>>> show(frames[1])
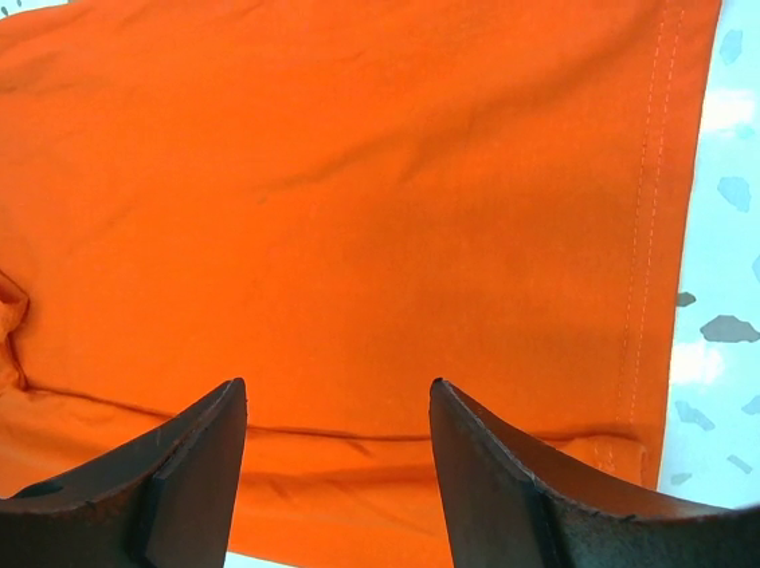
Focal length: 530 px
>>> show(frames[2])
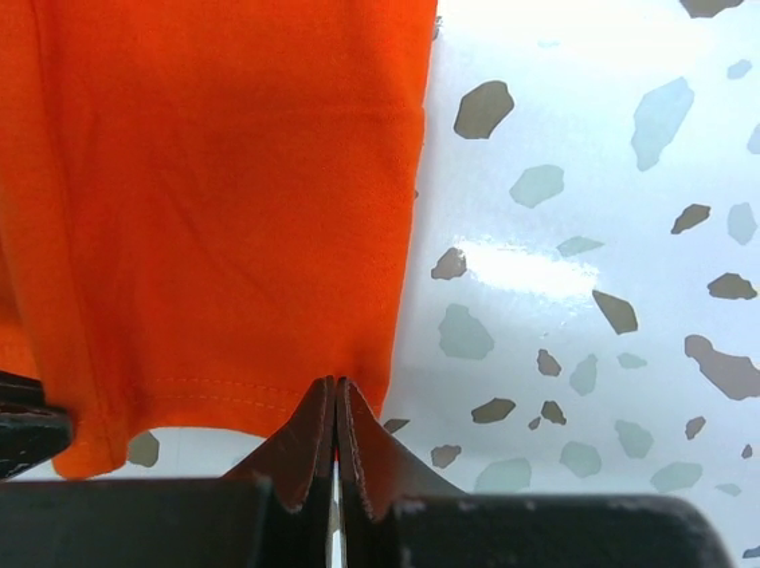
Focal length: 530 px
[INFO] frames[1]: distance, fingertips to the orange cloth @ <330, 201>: 5 in
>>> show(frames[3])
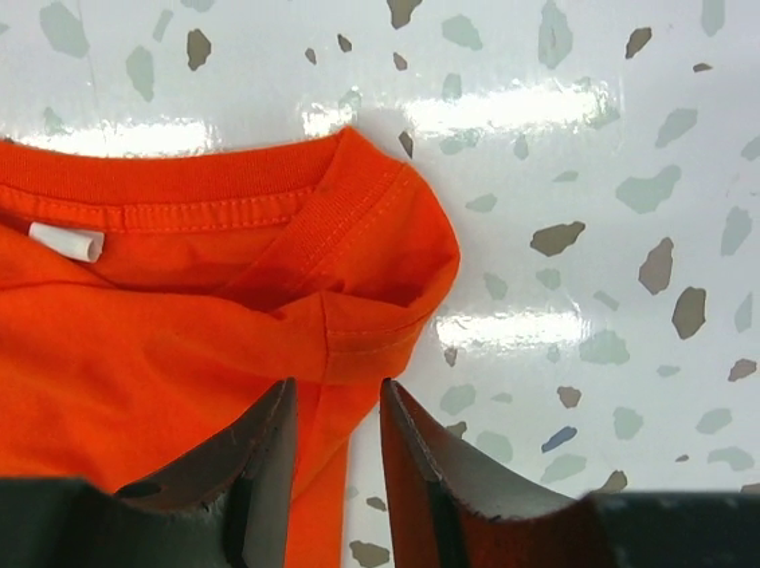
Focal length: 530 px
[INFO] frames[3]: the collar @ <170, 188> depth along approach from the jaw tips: 3 in
